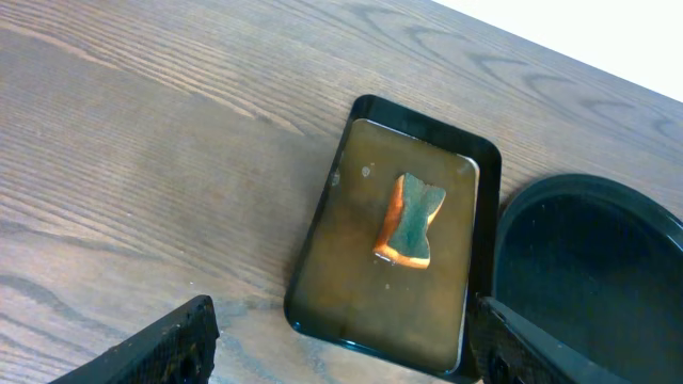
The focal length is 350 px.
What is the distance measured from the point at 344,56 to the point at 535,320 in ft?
1.312

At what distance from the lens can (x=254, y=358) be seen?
11.75 inches

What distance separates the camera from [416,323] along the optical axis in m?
0.341

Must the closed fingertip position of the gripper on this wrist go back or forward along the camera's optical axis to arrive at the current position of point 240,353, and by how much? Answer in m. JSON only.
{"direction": "forward", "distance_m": 0.203}

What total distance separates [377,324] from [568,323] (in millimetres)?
219

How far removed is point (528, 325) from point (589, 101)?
63.2 cm

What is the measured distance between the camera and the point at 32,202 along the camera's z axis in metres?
0.311

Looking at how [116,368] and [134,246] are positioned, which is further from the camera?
[134,246]

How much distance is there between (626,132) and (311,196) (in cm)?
52.8

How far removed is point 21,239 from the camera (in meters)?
0.297

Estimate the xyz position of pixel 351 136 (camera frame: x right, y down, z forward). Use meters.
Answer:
(0.009, -0.068, 0.416)

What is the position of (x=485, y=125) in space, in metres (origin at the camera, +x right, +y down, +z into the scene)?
(0.196, -0.094, 0.482)

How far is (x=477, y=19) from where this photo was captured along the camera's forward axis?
0.587 m

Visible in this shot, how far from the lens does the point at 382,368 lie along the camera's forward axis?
0.319 m

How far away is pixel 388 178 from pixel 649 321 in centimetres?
34.7

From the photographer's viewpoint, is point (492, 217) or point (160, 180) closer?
point (160, 180)

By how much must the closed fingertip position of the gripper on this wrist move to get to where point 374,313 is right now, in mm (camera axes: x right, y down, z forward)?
(30, 83, 240)

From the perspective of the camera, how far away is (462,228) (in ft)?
1.305

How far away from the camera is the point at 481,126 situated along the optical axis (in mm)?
480

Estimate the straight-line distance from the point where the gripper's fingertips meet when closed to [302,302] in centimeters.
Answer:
24.2

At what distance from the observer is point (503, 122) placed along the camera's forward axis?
49.4 cm

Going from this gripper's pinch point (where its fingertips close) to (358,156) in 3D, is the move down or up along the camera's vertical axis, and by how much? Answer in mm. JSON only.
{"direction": "up", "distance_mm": 76}

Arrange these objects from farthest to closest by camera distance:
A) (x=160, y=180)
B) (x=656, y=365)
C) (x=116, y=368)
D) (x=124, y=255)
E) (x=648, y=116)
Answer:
1. (x=648, y=116)
2. (x=656, y=365)
3. (x=160, y=180)
4. (x=124, y=255)
5. (x=116, y=368)

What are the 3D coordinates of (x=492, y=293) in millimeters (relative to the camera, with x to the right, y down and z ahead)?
(142, 97, 330)

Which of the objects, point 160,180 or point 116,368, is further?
point 160,180

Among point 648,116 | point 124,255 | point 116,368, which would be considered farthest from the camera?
point 648,116

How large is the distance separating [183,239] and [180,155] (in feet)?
0.304
